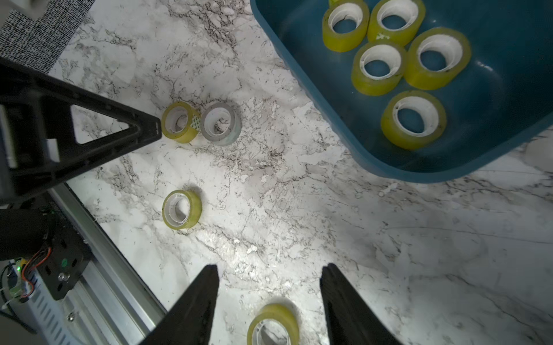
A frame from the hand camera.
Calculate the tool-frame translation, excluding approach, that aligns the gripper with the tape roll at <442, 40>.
right: 0.159 metres, up: 0.108 metres
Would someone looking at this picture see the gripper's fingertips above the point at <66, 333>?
yes
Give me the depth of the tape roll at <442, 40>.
0.181 metres
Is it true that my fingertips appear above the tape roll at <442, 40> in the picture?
no
